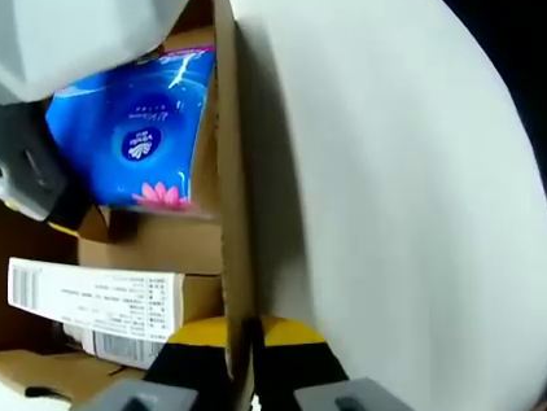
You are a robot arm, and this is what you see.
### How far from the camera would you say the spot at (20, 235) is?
12.2 centimetres

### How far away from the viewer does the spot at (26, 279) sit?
9.7 centimetres

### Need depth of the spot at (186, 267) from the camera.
15.9 centimetres

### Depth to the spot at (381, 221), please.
16.2 centimetres

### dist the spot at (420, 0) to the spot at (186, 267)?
37.4 centimetres

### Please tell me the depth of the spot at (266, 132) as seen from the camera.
18.5 centimetres

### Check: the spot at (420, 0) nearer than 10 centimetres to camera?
nope

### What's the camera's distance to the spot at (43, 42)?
3.9 centimetres

